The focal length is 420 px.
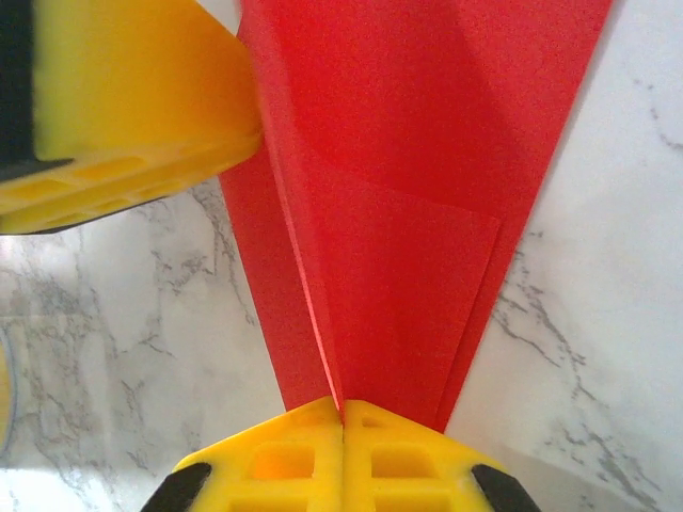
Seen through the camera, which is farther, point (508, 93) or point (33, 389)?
point (33, 389)

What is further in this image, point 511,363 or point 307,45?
point 307,45

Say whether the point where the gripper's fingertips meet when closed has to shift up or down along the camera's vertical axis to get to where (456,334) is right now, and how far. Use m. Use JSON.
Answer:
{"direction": "up", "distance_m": 0.021}

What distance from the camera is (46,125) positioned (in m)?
0.053

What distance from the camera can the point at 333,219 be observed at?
0.101 m

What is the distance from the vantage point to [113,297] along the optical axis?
156 millimetres

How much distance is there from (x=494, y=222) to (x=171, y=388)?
11.1 centimetres

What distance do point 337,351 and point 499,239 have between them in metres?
0.045

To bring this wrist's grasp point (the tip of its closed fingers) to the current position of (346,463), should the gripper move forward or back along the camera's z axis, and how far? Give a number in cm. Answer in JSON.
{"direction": "back", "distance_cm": 2.9}

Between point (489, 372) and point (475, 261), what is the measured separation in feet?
0.073

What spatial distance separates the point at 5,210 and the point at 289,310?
6.2cm

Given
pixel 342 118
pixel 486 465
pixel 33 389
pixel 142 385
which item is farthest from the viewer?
pixel 33 389

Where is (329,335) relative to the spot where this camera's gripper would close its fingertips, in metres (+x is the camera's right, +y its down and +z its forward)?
(-0.004, -0.018, 0.008)

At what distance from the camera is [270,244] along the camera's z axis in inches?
4.46

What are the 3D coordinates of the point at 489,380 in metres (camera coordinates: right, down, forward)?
(0.029, 0.024, 0.083)

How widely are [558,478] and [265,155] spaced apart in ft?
0.316

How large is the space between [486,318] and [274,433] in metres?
0.046

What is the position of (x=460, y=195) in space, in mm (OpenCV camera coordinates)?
(25, -13, 87)

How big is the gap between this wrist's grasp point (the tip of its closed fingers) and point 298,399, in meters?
0.018

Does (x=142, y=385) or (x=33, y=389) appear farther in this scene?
(x=33, y=389)

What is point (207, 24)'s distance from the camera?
0.226ft

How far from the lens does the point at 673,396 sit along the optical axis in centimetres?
6.8

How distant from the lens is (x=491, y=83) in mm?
83

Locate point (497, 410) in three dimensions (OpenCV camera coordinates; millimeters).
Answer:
(31, 30, 82)

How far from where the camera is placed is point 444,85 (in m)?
0.087

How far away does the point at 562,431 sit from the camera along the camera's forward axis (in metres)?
0.076

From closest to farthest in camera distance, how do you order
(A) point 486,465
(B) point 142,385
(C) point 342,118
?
(A) point 486,465 → (C) point 342,118 → (B) point 142,385
